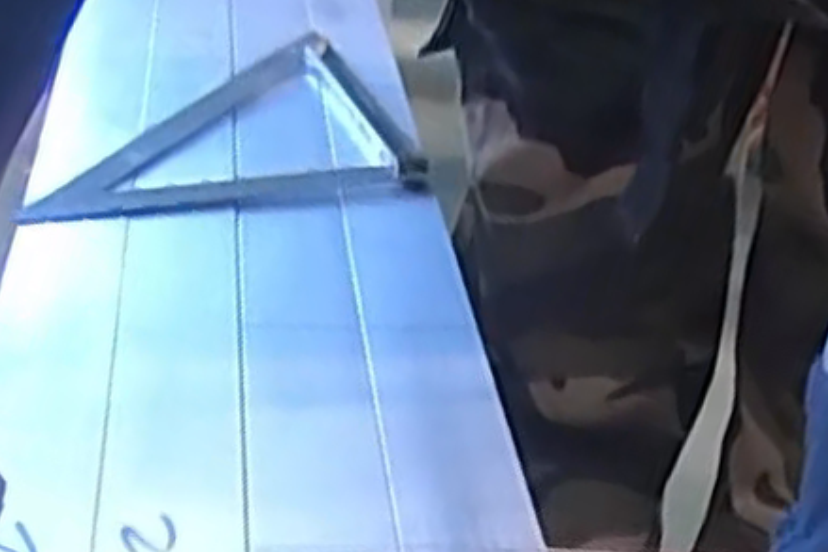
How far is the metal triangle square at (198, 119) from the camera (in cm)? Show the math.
Edge pixels: (20, 210), (426, 181)
True size ≈ 21.9 cm
Apparent size = √((426 - 20)² + (210 - 181)²) = 407 px
Focal length ≈ 1240 px
Distance from the camera = focal length × true size / apparent size = 1240 × 21.9 / 407 = 66.7 cm
